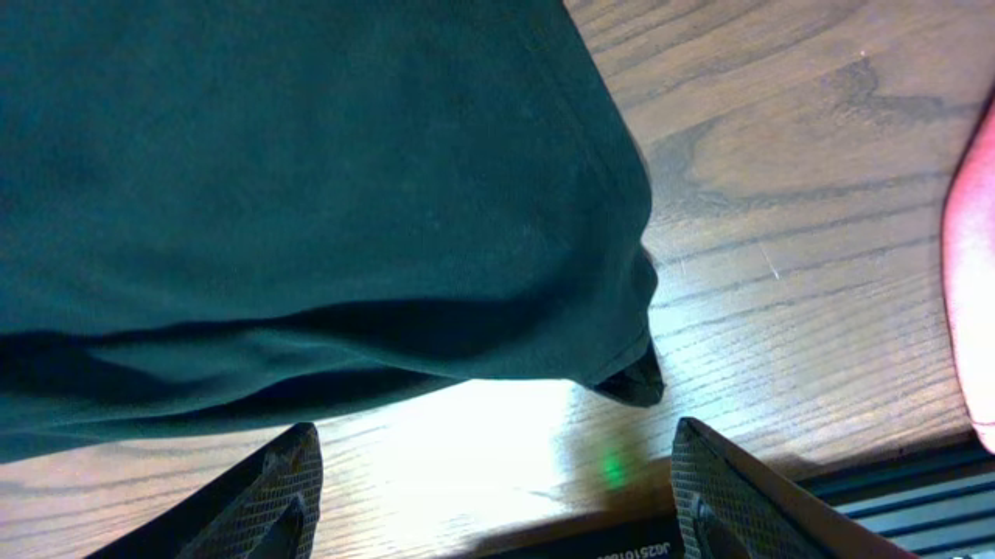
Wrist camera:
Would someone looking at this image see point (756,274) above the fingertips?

Yes.

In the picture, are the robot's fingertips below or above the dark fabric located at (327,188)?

Below.

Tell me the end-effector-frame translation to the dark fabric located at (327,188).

Left by 6.6cm, then up by 2.0cm, then forward by 12.3cm.

